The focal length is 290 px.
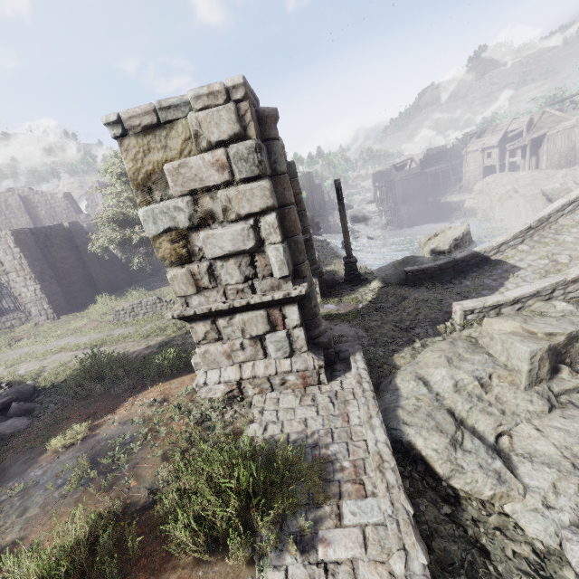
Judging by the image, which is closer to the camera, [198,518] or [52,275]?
[198,518]

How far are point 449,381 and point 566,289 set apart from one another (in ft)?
15.6

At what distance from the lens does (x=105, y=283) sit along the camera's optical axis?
77.5 ft

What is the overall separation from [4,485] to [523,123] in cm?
6272

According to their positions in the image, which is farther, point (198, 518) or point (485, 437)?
point (485, 437)

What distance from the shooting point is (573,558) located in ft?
11.6

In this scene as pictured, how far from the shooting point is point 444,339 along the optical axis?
7902 mm

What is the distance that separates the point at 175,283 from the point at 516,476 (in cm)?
678

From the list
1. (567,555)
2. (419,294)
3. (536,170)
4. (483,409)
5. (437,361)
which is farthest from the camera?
(536,170)

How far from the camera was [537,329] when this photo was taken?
21.0ft

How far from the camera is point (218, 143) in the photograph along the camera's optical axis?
5.05 meters

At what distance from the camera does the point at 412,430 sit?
5109mm

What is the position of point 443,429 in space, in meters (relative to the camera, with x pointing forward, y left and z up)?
(5.07, -2.70, -2.45)

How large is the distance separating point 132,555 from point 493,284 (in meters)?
11.5

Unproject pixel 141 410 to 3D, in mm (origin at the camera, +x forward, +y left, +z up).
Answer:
(6801, 3475, -2837)

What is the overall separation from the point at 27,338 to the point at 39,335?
776 millimetres

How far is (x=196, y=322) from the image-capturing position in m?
6.38

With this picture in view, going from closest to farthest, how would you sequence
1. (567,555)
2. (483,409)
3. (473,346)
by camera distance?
(567,555) < (483,409) < (473,346)

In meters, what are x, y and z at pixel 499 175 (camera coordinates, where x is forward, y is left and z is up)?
(37.19, -27.02, 14.70)

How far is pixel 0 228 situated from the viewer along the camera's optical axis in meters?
35.7

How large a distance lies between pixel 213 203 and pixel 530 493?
6.86 metres

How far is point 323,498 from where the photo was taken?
4043 mm
